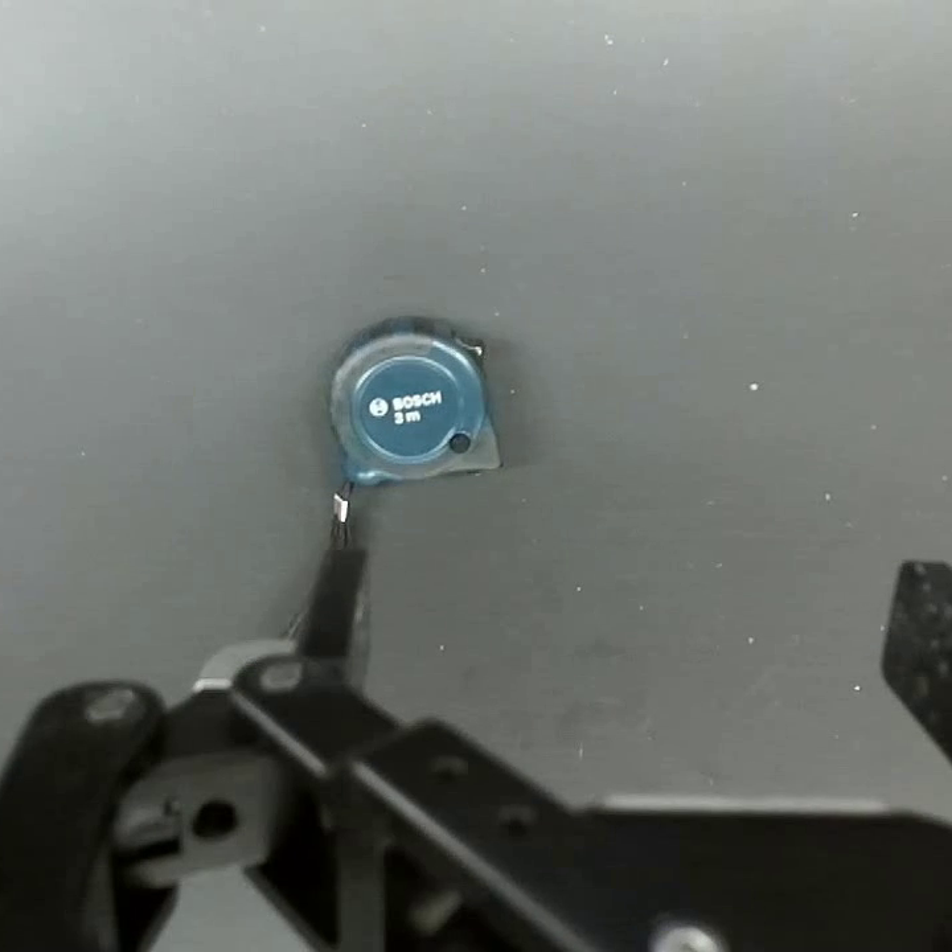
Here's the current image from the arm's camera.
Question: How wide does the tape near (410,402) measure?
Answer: Somewhere near 5.9 centimetres.

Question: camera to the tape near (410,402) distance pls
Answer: It's 36.2 centimetres away.

